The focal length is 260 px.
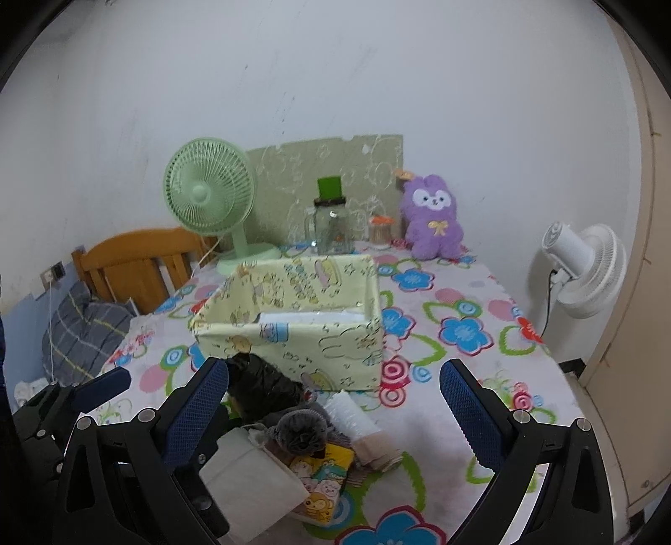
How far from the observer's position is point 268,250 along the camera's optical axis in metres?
0.643

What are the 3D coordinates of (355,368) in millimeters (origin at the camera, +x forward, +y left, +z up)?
(243, -21, -79)

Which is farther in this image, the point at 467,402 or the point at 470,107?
the point at 470,107

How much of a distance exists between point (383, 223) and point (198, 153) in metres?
0.425

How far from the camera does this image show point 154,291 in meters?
0.838

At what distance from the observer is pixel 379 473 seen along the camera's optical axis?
180 mm

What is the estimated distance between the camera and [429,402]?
24.0 centimetres

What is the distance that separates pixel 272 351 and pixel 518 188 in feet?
2.476

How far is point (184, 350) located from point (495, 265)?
82.3 cm

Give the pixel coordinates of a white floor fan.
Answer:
[583,268]

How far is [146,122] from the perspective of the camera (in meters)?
0.547

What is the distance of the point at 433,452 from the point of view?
18.8cm

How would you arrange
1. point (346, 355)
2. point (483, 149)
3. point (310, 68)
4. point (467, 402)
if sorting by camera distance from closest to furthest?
point (467, 402)
point (346, 355)
point (310, 68)
point (483, 149)

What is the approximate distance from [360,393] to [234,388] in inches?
5.48

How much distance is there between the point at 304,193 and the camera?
0.654m

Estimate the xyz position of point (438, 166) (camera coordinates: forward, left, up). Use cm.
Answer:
(57.7, -27.2, 31.3)

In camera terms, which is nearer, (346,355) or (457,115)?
(346,355)

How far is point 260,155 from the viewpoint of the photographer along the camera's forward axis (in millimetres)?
610
